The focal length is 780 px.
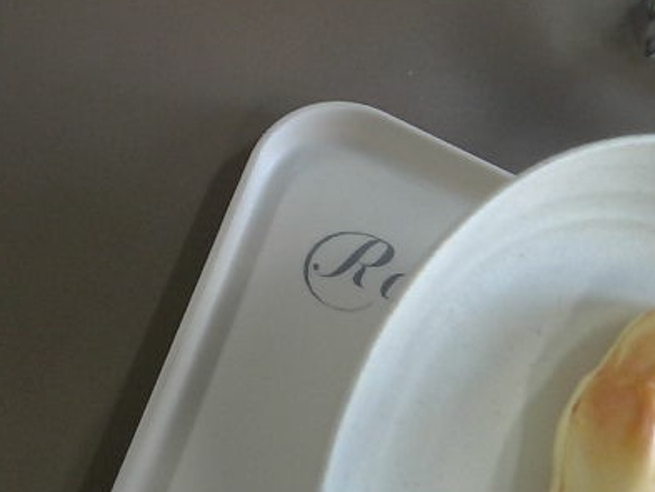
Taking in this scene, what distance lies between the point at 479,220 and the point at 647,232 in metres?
0.047

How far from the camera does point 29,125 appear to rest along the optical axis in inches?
8.57

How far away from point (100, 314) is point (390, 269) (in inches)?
3.50

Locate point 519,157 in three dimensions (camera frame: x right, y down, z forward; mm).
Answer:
(66, -31, 275)

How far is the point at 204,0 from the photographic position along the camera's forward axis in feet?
0.815

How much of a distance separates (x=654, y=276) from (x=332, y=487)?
3.99 inches

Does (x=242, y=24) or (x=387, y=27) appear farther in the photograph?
(x=387, y=27)

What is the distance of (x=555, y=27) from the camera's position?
11.76 inches

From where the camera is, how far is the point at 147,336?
216mm

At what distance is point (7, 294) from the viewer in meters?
0.205

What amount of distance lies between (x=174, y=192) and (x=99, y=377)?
58 millimetres

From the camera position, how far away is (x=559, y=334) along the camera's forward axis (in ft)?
0.664

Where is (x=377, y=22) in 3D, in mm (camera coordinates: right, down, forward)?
(18, -78, 271)

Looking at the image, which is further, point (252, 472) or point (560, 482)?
point (252, 472)

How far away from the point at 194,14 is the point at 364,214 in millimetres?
85

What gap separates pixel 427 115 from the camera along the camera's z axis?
0.875 ft

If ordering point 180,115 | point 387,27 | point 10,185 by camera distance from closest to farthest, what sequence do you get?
point 10,185
point 180,115
point 387,27

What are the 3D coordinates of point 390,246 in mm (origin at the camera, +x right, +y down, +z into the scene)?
(20, 0, 246)

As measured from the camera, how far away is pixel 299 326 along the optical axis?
0.753 feet

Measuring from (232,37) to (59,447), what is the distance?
0.447 feet

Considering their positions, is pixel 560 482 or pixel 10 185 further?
pixel 10 185

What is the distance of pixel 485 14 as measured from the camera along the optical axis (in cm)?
28.9

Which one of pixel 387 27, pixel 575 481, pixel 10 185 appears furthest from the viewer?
pixel 387 27
